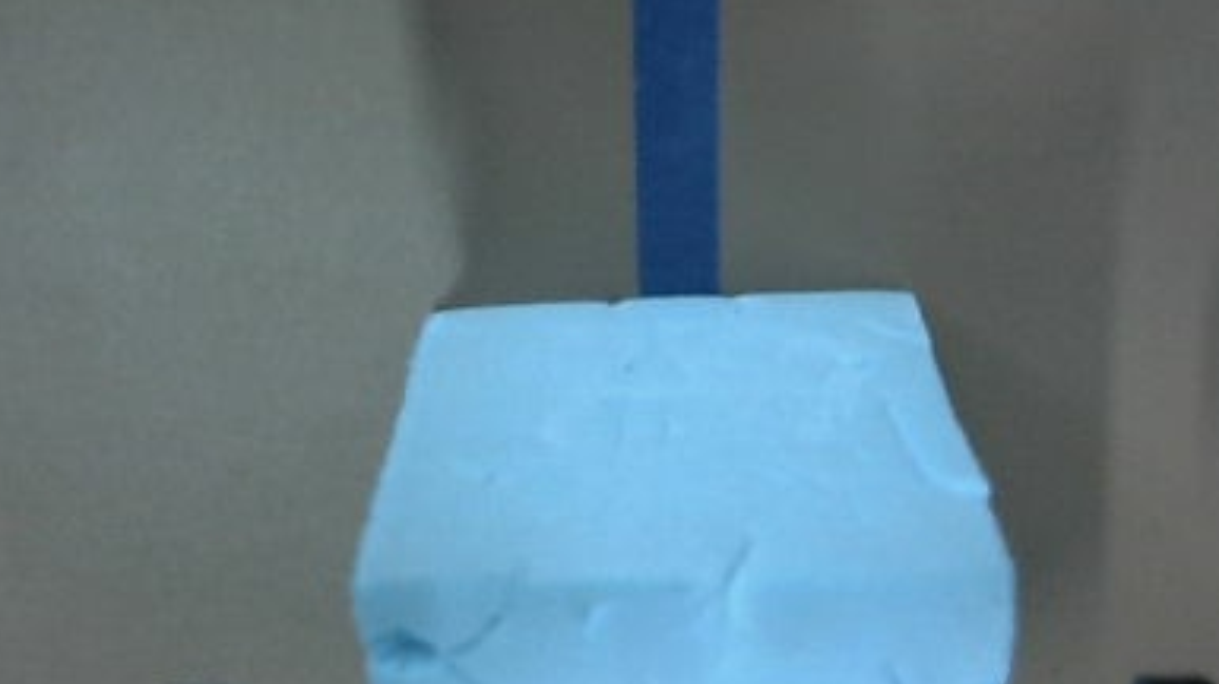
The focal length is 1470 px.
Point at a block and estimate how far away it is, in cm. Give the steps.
Location: (682, 600)
Edges: (356, 620), (1014, 620)
Span in pixels = 1014 − 356 = 658 px
Actual span ≈ 5.7 cm
Depth = focal length × actual span ÷ span in pixels = 1470 × 5.7 ÷ 658 = 12.7 cm
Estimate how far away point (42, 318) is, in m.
0.190
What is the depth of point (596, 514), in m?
0.139
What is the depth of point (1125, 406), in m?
0.185
